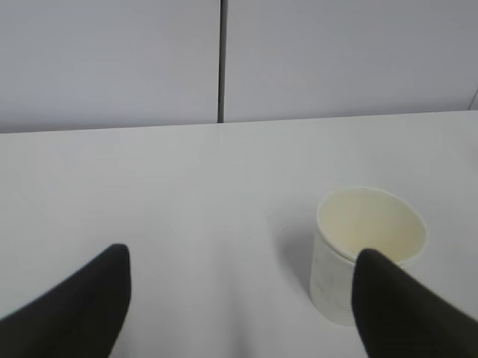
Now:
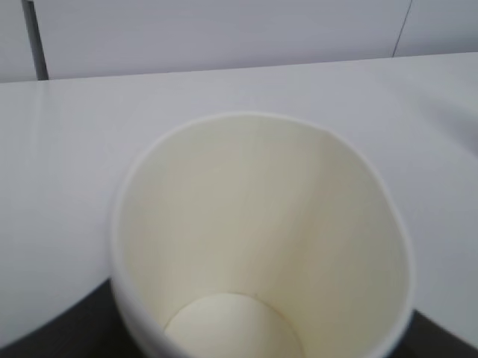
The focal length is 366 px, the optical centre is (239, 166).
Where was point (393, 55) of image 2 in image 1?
[469, 108]
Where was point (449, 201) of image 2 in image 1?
[471, 230]
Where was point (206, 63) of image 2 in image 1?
[317, 115]
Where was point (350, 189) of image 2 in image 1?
[392, 221]
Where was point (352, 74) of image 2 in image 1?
[427, 126]
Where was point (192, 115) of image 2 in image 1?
[309, 157]
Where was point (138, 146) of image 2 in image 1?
[279, 177]
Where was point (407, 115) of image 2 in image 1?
[462, 166]
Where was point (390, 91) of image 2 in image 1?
[455, 143]
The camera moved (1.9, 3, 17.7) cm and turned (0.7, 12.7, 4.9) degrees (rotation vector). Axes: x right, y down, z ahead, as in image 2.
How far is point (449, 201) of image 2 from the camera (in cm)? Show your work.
Same point in image 1: (471, 230)
Lens distortion: small
Without the rotation = (471, 230) rotated by (-0.7, -12.7, -4.9) degrees = (374, 213)
Disparity in x = 374 - 449 = -75 px
Pixels from centre = 374 - 239 = 135 px
Depth = (focal length · move right - pixels from centre · move ahead) / disparity = (366 · 1.9 - 135 · 17.7) / (-75) = (695.4 - 2389.5) / (-75) = -1694.1 / (-75) = 22.6 cm
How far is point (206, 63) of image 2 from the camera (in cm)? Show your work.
Same point in image 1: (317, 115)
Lens distortion: small
Without the rotation = (317, 115) rotated by (-0.7, -12.7, -4.9) degrees = (230, 118)
Disparity in y = 118 - 63 = 55 px
Pixels from centre = 118 - 166 = -48 px
Depth = (focal length · move down - pixels from centre · move ahead) / disparity = (366 · 3 - (-48) · 17.7) / 55 = (1098 - (-849.6)) / 55 = 1947.6 / 55 = 35.4 cm
